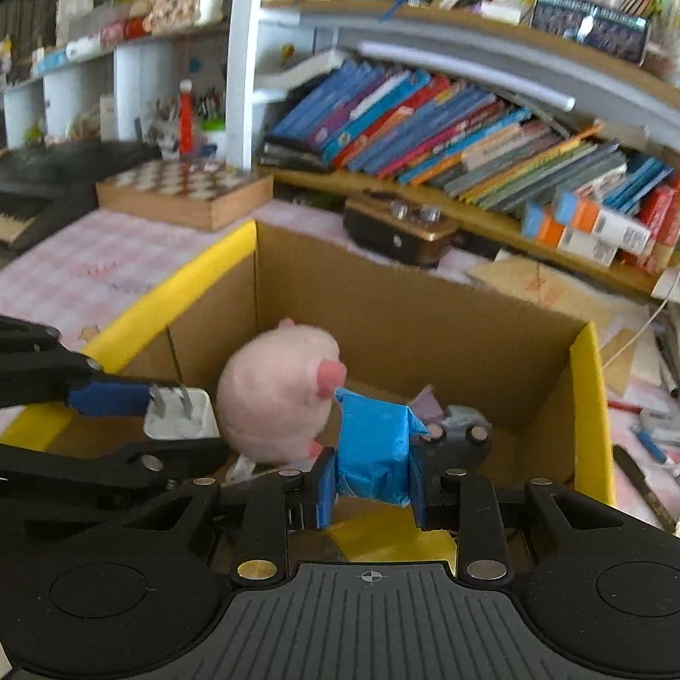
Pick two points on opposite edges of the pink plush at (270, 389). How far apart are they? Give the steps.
Actual size ≈ 6.6 cm
Edge pixels: (222, 373), (330, 410)
Size in the image = √((330 - 222)² + (410 - 373)²) = 114 px
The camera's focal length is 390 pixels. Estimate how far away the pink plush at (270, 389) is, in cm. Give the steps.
Distance from the camera = focal length · actual size / size in the image = 390 · 6.6 / 114 = 22.6 cm
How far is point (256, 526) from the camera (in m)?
0.07
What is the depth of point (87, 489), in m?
0.08
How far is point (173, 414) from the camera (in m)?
0.14
